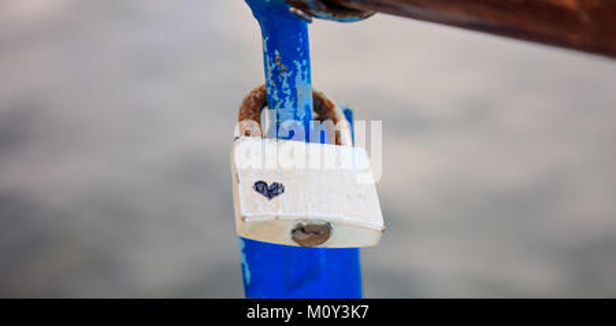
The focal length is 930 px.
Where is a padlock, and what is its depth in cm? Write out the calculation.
Pixel: (303, 185)
Endpoints: (236, 137), (379, 236)
Apparent size = sqrt((379 - 236)^2 + (236 - 137)^2) = 174 px
Real size: about 4.7 cm
Distance = focal length * real size / apparent size = 930 * 4.7 / 174 = 25.1 cm
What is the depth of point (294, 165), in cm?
25.9
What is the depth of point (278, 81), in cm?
25.6
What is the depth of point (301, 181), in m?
0.254
